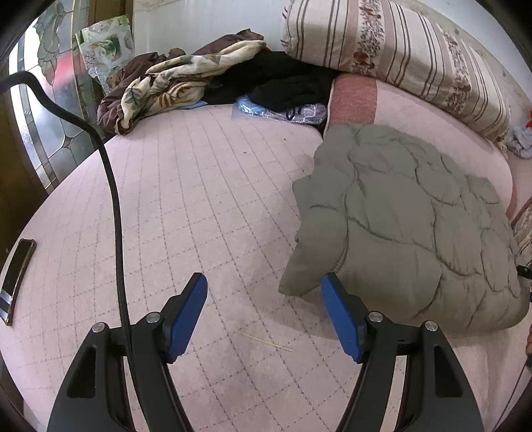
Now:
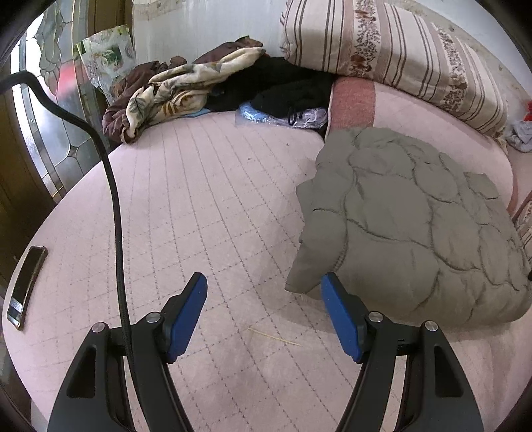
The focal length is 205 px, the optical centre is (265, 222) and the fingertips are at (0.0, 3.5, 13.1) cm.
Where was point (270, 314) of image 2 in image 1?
[261, 317]
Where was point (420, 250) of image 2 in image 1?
[423, 253]
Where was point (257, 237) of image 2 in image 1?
[250, 234]
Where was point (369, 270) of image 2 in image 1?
[370, 273]
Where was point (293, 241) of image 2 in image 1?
[288, 240]
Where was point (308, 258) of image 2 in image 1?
[305, 258]
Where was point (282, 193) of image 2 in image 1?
[277, 189]
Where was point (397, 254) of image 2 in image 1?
[400, 256]
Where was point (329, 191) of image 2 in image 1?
[329, 187]
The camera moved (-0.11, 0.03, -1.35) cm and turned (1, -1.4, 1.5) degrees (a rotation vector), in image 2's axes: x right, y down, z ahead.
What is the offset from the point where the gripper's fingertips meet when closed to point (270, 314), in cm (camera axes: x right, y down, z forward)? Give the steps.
In image 1: (261, 317)
Lens distortion: small
Corrected for the turn = (261, 317) rotated by (-1, 1.4, -1.5) degrees = (269, 321)
Disparity in y = 321 - 314 = 7 px, too small to triangulate
Depth by eye ≈ 19.0 cm
Right of the camera ≈ 0.5 cm
Down from the camera ≈ 9.1 cm
From the fingertips = (right, down, depth) - fingertips = (0.5, 9.1, 19.0) - (0.0, 3.5, 13.1) = (0.5, 5.6, 5.9) cm
Is that point where the fingertips would close? no
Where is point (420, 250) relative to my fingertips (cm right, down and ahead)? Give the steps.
In image 1: (423, 253)
Lens distortion: too large to triangulate
Depth by eye ≈ 13.8 cm
Right of the camera ≈ 13.3 cm
Down from the camera ≈ 2.4 cm
From the fingertips = (right, down, depth) - fingertips = (13.3, 2.4, 13.8) - (0.0, 3.5, 13.1) = (13.3, -1.1, 0.7) cm
Is that point where the fingertips would close? no
